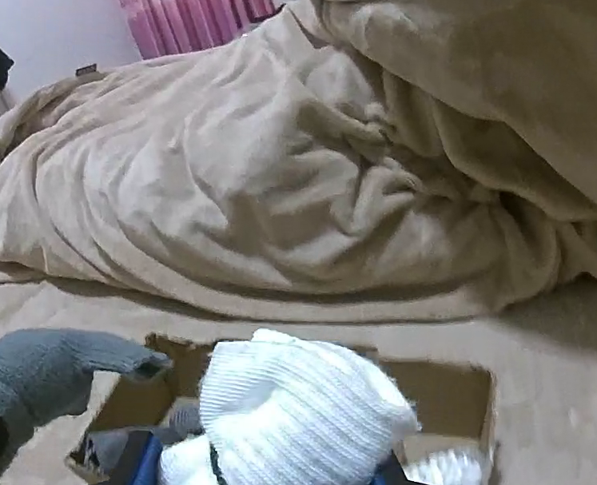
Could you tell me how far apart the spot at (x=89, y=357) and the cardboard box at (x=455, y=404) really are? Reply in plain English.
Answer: The real-world distance between the spot at (x=89, y=357) and the cardboard box at (x=455, y=404) is approximately 225 millimeters.
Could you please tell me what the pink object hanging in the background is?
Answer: It appears to be a pink curtain.
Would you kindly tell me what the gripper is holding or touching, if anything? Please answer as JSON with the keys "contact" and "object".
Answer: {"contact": true, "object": "white ribbed knitted item"}
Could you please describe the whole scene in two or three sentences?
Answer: A large, rumpled beige blanket is draped across a pale floor, with a pink curtain and a light wall behind it. In the foreground is an open cardboard box with some knitted items in and around it, including a white ribbed one. A grey knitted glove or sock-like item is at the left edge.
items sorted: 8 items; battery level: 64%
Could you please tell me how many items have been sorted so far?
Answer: 8 items
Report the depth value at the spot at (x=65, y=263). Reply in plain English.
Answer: The range from the camera to the spot at (x=65, y=263) is 578 millimeters.
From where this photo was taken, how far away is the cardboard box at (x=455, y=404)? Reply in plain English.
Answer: The range from the camera to the cardboard box at (x=455, y=404) is 291 millimeters.
